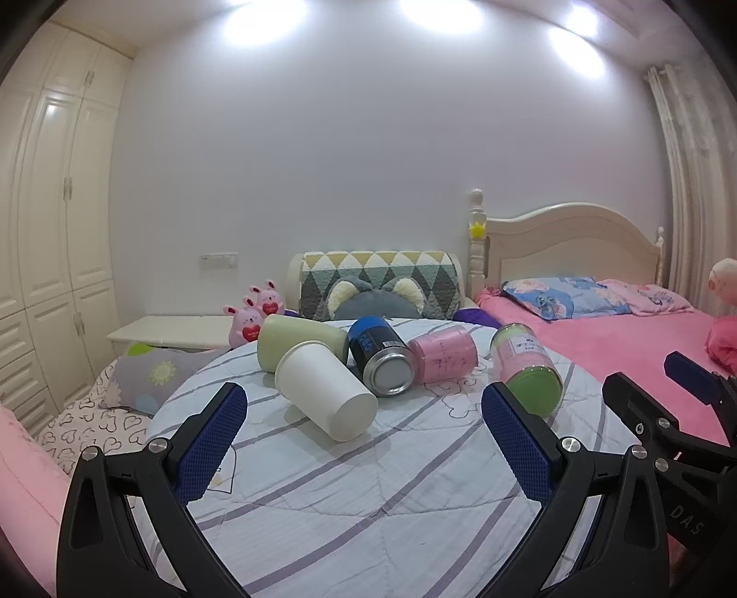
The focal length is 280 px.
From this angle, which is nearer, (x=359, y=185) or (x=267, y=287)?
(x=267, y=287)

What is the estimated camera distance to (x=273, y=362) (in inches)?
12.94

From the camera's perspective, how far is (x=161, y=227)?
1291 millimetres

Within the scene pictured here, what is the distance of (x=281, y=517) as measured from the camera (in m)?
0.144

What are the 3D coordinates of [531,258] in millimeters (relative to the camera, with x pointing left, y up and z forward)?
(-861, 224, 1249)

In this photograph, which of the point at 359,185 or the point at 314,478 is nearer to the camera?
the point at 314,478

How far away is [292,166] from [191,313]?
982 millimetres

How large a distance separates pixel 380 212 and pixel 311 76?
824 millimetres

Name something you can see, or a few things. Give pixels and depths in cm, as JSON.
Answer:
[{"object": "striped white quilt", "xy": [369, 483], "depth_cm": 18.1}, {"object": "white bedside cabinet", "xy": [171, 328], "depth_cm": 121.7}, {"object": "blue-and-black metal can", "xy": [380, 361], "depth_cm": 29.1}]

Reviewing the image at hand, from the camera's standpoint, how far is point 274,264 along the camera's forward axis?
4.363 feet

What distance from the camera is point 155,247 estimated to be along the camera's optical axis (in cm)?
132.1

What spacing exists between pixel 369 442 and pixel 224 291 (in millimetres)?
1373

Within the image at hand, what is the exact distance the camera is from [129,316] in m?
1.422

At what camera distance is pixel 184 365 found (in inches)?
35.28

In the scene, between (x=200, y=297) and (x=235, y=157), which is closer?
(x=235, y=157)

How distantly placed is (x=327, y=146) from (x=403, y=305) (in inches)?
32.35

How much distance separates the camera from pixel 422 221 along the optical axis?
4.129 feet

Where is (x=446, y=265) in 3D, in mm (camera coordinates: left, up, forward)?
(-355, 156, 1164)
